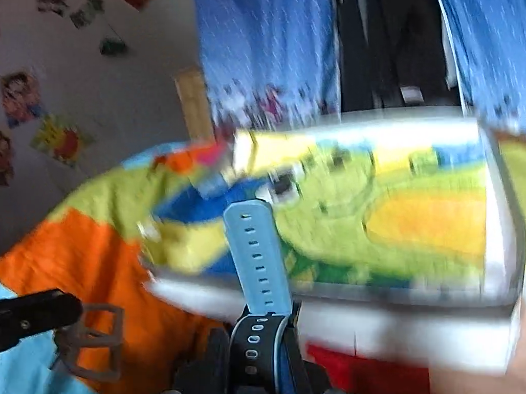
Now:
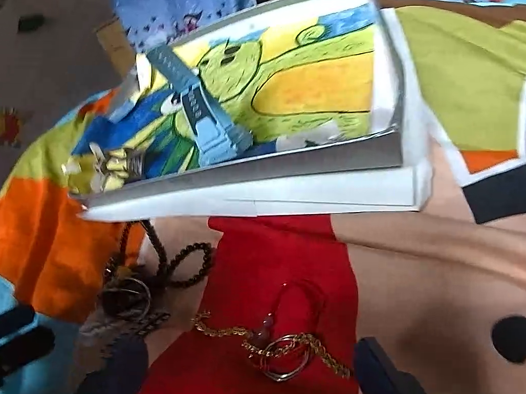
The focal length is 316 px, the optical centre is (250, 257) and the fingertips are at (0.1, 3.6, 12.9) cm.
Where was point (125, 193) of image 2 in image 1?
[208, 283]
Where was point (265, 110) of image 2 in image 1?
[377, 232]
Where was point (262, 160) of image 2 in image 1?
[388, 302]
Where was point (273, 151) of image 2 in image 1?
[401, 297]
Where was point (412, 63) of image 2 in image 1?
[522, 220]
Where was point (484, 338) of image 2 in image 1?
out of view
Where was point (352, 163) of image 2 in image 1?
[460, 316]
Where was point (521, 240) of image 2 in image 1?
out of view
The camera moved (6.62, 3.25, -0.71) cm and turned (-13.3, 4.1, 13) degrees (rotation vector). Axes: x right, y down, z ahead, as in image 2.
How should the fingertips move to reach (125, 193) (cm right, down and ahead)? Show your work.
Same point in image 1: (208, 283)
Lens distortion: too large to triangulate
Depth by eye ≈ 27.9 cm
Right of the camera ≈ -11.9 cm
Down from the camera ≈ -6.1 cm
From the fingertips = (right, down, depth) - fingertips = (-11.9, -6.1, 27.9) - (0.1, 3.6, 12.9) = (-12.0, -9.7, 15.0) cm
Would the fingertips close on that exact spot? no
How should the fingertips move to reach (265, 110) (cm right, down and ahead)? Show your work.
Same point in image 1: (377, 232)
Lens distortion: too large to triangulate
Depth by eye ≈ 25.8 cm
Right of the camera ≈ 1.3 cm
Down from the camera ≈ -13.1 cm
From the fingertips = (right, down, depth) - fingertips = (1.3, -13.1, 25.8) - (0.1, 3.6, 12.9) = (1.2, -16.7, 12.9) cm
Would the fingertips close on that exact spot? no
